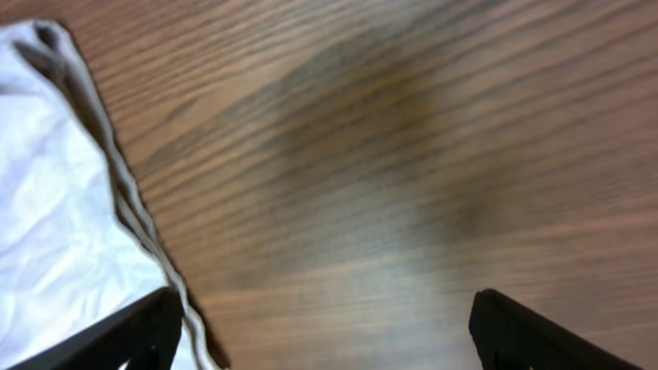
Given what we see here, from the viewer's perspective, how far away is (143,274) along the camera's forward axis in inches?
8.93

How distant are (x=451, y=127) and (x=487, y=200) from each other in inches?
1.80

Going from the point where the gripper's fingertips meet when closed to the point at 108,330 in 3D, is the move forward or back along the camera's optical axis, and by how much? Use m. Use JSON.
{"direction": "back", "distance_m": 0.029}

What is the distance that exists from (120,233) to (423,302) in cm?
19.9

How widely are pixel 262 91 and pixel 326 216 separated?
0.077 metres

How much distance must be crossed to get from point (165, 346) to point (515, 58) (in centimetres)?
17.7

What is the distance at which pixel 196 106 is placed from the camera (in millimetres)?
179

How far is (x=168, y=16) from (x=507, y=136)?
179mm

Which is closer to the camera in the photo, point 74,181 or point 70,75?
point 70,75

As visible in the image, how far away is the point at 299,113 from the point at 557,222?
0.494ft

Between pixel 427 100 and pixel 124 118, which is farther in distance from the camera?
pixel 124 118

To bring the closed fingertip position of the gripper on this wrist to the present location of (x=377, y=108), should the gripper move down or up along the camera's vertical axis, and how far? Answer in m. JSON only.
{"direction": "up", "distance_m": 0.073}

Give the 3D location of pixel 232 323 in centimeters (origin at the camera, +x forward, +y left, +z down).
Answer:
(23.3, 6.5, 9.8)

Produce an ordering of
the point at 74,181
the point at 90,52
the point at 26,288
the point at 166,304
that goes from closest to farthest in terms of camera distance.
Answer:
the point at 166,304
the point at 90,52
the point at 74,181
the point at 26,288

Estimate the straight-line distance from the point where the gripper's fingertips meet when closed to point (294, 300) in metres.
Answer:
0.133

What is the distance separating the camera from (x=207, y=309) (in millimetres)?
232

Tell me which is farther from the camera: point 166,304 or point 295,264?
point 295,264

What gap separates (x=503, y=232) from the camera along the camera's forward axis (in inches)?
7.27

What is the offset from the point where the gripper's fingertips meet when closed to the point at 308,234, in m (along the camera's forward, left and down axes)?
(0.105, 0.010, -0.004)

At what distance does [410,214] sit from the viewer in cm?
18.7

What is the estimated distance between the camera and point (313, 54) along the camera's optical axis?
16.3 cm

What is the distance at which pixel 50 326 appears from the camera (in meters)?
0.256

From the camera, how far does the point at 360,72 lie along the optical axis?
163 mm

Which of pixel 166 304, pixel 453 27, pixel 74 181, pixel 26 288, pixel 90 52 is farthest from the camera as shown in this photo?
pixel 26 288

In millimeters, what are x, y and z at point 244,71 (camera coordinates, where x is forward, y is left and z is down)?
(170, 42, -57)

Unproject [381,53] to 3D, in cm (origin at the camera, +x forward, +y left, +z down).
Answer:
(15.9, -2.7, -6.2)

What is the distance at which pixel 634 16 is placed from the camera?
0.142m
